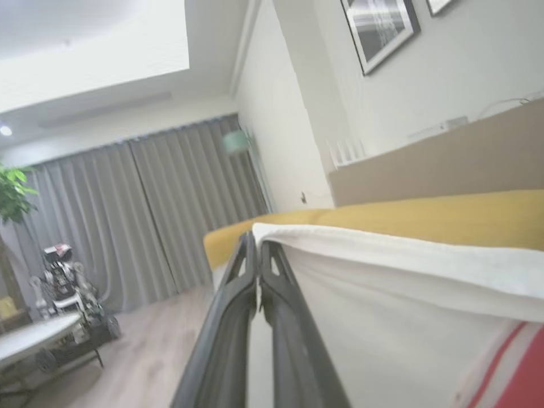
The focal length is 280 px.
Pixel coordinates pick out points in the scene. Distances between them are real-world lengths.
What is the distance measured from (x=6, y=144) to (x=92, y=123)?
1.023 m

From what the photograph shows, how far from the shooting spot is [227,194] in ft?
12.288

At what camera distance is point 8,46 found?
5.853 ft

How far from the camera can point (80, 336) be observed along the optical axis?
2.227 metres

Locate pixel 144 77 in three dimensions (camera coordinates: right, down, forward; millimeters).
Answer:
(-1356, -1355, 2937)

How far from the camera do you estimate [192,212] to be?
3.626m

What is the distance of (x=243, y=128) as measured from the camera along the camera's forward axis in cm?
370.3

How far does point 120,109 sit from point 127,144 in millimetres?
424

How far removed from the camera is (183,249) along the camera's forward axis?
357.0 centimetres

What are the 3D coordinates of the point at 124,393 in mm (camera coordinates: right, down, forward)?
(-856, 1106, 1497)

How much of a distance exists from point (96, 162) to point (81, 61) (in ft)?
4.990

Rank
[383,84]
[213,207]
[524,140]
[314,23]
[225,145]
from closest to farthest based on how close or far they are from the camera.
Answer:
[524,140]
[383,84]
[314,23]
[225,145]
[213,207]

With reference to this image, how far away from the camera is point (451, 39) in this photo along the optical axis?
44.62 inches

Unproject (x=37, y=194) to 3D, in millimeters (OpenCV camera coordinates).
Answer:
(-2894, -122, 3224)

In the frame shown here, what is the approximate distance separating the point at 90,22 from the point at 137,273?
2.691m

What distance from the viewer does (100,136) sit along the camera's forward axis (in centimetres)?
341.1

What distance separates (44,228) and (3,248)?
74.9 centimetres

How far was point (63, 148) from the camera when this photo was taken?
130.00 inches

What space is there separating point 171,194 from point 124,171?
2.129 ft

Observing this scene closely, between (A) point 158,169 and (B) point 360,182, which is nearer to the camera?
(B) point 360,182

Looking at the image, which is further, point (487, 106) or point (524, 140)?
point (487, 106)

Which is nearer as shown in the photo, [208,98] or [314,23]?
[314,23]

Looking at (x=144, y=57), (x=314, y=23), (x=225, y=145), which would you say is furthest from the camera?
(x=225, y=145)
